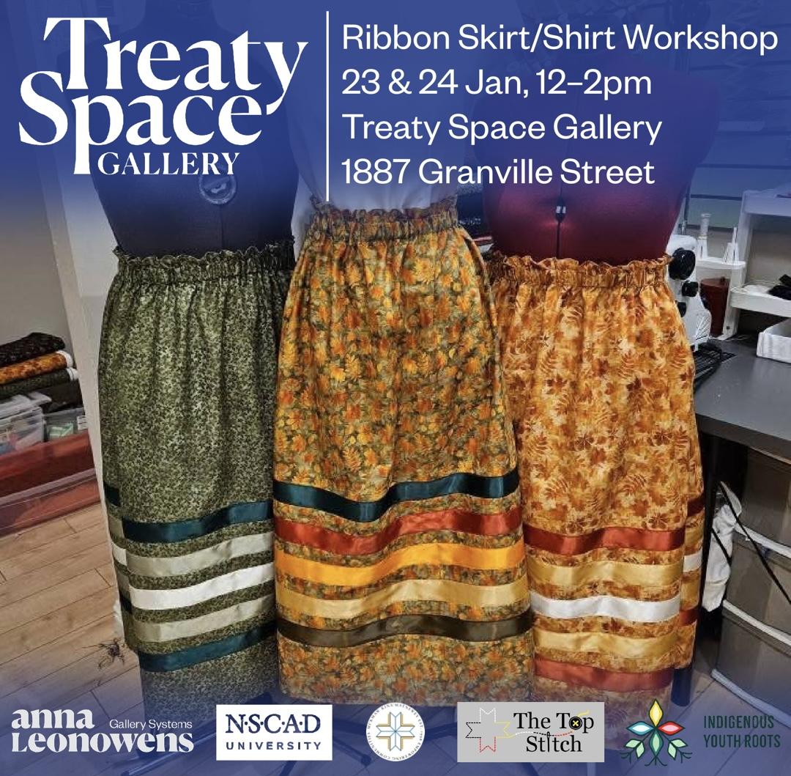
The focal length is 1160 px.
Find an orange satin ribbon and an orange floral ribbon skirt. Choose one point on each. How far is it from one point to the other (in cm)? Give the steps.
Orange satin ribbon: at (400, 560), depth ≈ 209.9 cm
Orange floral ribbon skirt: at (397, 470), depth ≈ 203.0 cm
Gap across the image ≈ 16.8 cm
Depth gap = 209.9 − 203.0 = 6.9 cm
Total distance = √(gap across the image² + depth gap²) = √(16.8² + 6.9²) = 18.2 cm
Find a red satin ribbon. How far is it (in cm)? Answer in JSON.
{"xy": [398, 530], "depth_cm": 207.5}
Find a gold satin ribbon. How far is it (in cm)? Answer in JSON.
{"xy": [406, 593], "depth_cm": 212.2}
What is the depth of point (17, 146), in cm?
187.2
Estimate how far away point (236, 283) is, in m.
1.960
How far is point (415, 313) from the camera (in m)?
1.928
